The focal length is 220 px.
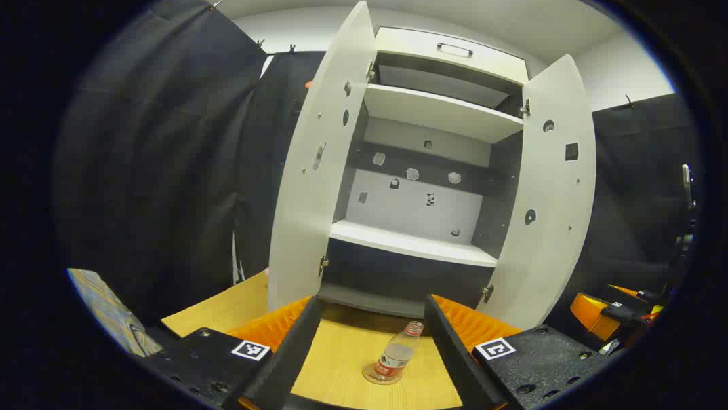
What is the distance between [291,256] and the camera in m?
0.33

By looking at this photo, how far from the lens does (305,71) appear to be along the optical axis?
96.4 centimetres

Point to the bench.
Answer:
(348,360)

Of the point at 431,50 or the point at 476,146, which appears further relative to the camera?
the point at 476,146

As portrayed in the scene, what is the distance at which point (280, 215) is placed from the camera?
0.28 metres

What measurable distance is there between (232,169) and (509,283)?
1.14 metres

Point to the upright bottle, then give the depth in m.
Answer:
[396,356], 0.322 m

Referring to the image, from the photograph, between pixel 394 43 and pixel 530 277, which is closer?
pixel 530 277

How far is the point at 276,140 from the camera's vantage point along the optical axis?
99.0cm

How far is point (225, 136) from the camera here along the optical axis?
0.80 metres

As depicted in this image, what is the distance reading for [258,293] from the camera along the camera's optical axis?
615 millimetres

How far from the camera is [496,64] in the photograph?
45.1cm

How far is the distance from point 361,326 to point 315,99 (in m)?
0.66

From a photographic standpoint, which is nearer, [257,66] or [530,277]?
[530,277]

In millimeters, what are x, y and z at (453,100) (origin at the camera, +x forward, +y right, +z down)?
(500, 248, -329)

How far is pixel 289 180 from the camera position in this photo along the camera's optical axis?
27.4 centimetres

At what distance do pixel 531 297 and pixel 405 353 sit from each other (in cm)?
27.7

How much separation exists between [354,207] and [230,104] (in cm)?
80.7

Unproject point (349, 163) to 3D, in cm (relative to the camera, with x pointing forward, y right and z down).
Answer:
(65.8, -4.6, -14.4)
